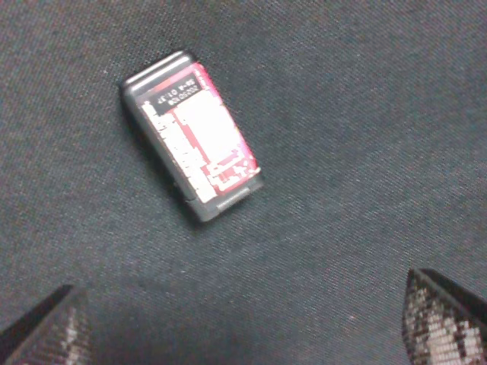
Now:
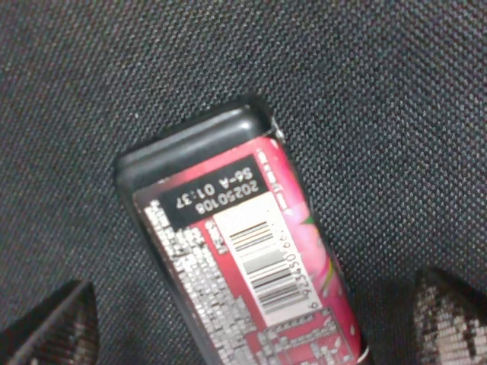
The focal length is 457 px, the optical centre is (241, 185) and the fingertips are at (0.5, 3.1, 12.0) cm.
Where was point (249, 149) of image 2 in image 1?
[191, 69]
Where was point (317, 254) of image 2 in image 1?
[229, 121]
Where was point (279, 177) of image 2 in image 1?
[207, 82]
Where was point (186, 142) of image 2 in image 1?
[159, 69]
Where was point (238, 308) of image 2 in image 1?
[196, 153]
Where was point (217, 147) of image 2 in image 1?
[175, 70]
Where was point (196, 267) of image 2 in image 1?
[172, 134]
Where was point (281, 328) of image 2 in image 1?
[218, 161]
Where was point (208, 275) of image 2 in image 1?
[178, 138]
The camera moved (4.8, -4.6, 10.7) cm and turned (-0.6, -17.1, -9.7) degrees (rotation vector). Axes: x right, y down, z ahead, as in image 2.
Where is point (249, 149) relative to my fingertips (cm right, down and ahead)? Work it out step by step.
Match in image 1: (191, 69)
Lens distortion: small
Corrected for the turn = (191, 69) rotated by (0.6, 17.1, 9.7) degrees = (349, 67)
Disparity in x = 349 - 249 = 100 px
Pixels from centre = 349 - 241 = 108 px
Depth = (focal length * move right - pixels from centre * move ahead) / disparity = (457 * 4.8 - 108 * 10.7) / 100 = (2193.6 - 1155.6) / 100 = 1038 / 100 = 10.4 cm
Right of the camera = (x - centre x) * depth / focal length = (249 - 241) * 10.4 / 457 = 0.2 cm
Down from the camera = (y - centre y) * depth / focal length = (149 - 185) * 10.4 / 457 = -0.8 cm
From the fingertips = (right, down, depth) - fingertips = (0.2, -0.8, 10.4) - (0.5, 3.1, 12.0) = (-0.3, -3.9, -1.6) cm
Is that point where the fingertips would close? no
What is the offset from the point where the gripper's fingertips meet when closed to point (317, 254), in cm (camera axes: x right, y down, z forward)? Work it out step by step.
Match in image 1: (229, 121)
Lens distortion: small
Corrected for the turn = (229, 121) rotated by (0.6, 17.1, 9.7) degrees = (380, 124)
Disparity in y = 124 - 254 = -130 px
Pixels from centre = 124 - 185 = -61 px
Depth = (focal length * move down - pixels from centre * move ahead) / disparity = (457 * (-4.6) - (-61) * 10.7) / (-130) = (-2102.2 - (-652.7)) / (-130) = -1449.5 / (-130) = 11.2 cm
Right of the camera = (x - centre x) * depth / focal length = (317 - 241) * 11.2 / 457 = 1.9 cm
Down from the camera = (y - centre y) * depth / focal length = (254 - 185) * 11.2 / 457 = 1.7 cm
From the fingertips = (right, down, depth) - fingertips = (1.9, 1.7, 11.2) - (0.5, 3.1, 12.0) = (1.4, -1.4, -0.8) cm
Is that point where the fingertips would close? maybe
